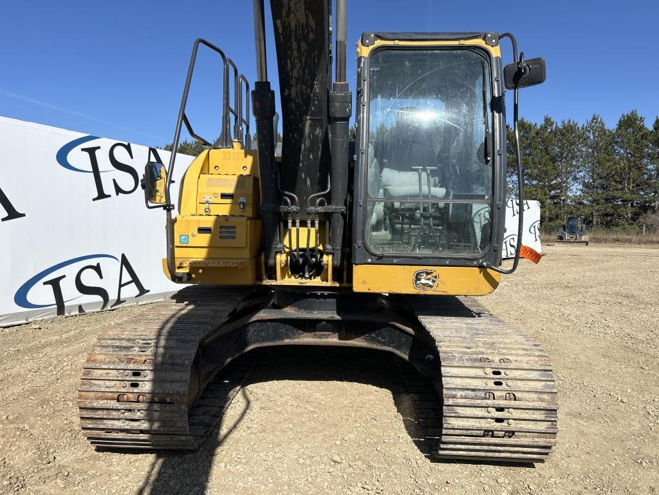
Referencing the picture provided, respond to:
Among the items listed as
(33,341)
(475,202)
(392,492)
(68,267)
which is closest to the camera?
(392,492)

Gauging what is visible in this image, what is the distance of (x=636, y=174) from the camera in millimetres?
34312

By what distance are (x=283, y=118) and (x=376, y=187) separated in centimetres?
80

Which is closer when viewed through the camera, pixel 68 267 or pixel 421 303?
pixel 421 303

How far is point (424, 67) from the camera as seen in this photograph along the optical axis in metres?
3.40

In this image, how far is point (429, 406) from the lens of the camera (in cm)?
383

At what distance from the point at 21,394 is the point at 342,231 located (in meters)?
3.24

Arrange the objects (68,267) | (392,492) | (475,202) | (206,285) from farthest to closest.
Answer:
(68,267) → (206,285) → (475,202) → (392,492)

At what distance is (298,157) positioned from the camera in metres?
3.48

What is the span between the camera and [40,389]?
14.3ft

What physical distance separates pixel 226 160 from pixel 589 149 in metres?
39.2

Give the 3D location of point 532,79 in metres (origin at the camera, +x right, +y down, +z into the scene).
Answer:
(1.29, -1.07, 3.02)

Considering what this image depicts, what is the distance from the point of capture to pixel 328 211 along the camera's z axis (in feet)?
11.5

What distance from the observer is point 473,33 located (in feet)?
11.0

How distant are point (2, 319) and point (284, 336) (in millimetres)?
4933

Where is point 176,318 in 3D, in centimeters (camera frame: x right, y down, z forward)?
(-116, 54, 361)

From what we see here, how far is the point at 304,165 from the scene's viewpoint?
11.5 ft

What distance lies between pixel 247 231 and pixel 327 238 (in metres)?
0.63

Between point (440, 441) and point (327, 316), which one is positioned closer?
point (440, 441)

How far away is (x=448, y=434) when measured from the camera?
2914 millimetres

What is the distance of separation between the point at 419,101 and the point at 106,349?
2746 mm

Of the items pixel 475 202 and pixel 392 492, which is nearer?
pixel 392 492

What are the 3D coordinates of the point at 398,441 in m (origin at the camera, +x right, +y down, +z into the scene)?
(0.49, 1.38, 3.39)
